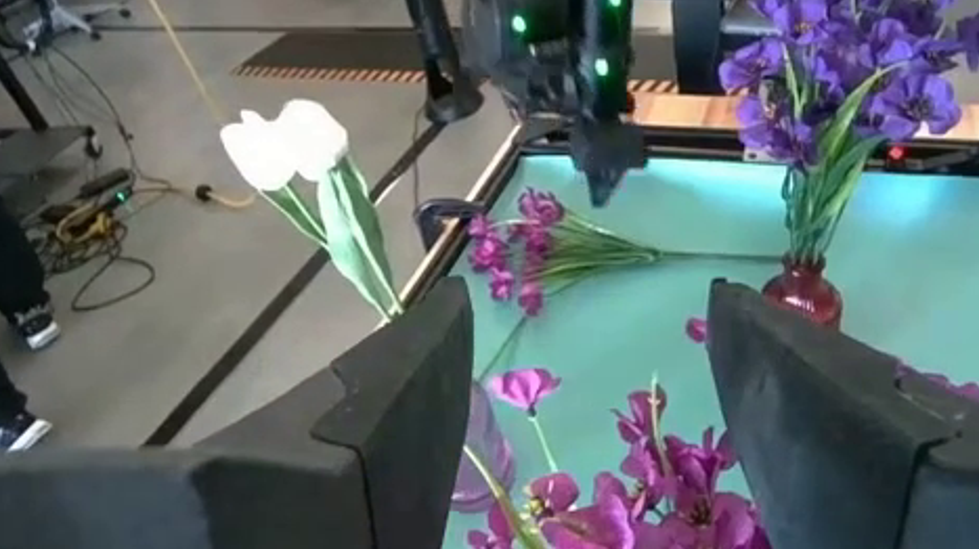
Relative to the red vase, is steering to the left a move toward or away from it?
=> Away from.
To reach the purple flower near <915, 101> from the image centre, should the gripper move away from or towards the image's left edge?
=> Away from.
